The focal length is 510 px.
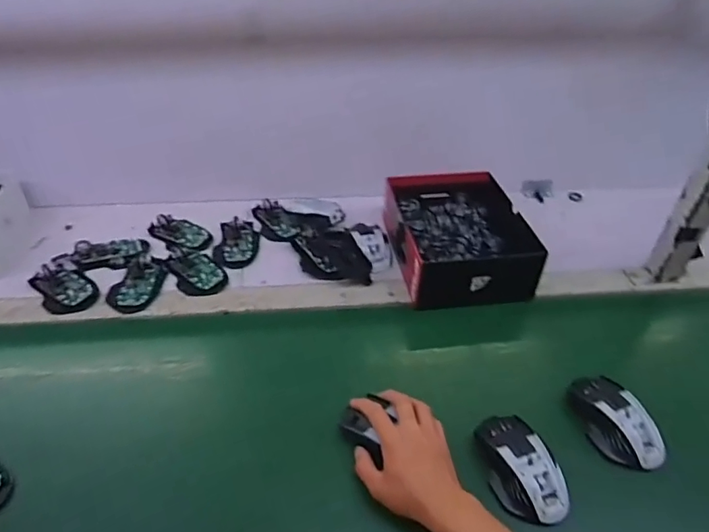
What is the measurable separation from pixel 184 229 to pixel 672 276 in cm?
78.4

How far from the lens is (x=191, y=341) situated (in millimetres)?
694

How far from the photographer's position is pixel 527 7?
0.962 m

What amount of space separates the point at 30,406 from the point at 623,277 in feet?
2.803

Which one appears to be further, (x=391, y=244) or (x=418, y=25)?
(x=418, y=25)

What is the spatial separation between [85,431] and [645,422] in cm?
64.0

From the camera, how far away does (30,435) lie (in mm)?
576

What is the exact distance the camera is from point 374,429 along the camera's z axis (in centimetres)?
55.4

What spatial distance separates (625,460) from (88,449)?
602 mm

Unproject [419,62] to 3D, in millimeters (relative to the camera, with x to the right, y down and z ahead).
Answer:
(133, -419, 1051)

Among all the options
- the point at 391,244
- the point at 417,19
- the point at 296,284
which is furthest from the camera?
the point at 417,19

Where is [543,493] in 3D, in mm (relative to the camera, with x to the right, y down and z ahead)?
(192, 232, 532)

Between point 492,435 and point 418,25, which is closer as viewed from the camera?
point 492,435

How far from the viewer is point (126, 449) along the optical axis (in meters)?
0.597

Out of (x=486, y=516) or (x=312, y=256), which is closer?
(x=486, y=516)

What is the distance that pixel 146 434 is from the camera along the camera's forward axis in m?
0.617

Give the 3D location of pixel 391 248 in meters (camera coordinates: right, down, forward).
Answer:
(0.060, -0.029, 0.851)

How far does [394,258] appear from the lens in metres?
0.838

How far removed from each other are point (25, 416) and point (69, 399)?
47 millimetres

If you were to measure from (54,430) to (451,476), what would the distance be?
44.7 cm

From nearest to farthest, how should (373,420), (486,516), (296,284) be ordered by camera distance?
(486,516) → (373,420) → (296,284)

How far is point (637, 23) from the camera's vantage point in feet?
2.888

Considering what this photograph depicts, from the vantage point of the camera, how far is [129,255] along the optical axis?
81.3 centimetres
